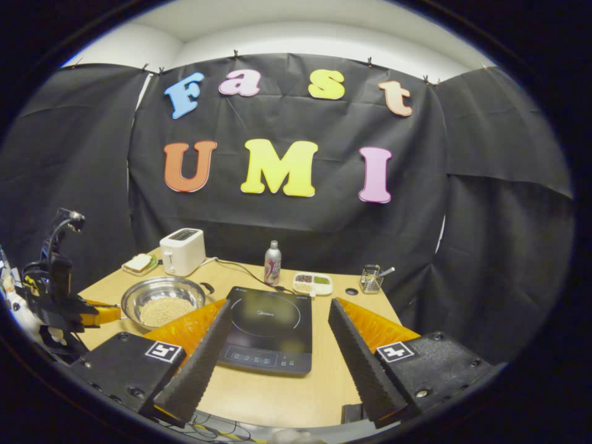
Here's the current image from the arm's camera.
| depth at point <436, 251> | 90 cm. |
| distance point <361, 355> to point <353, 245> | 90 cm. |
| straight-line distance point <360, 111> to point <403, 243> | 81 cm. |
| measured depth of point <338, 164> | 90 cm. |
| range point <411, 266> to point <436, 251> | 19 cm. |
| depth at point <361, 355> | 7 cm. |
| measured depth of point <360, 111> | 85 cm. |
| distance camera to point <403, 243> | 91 cm. |
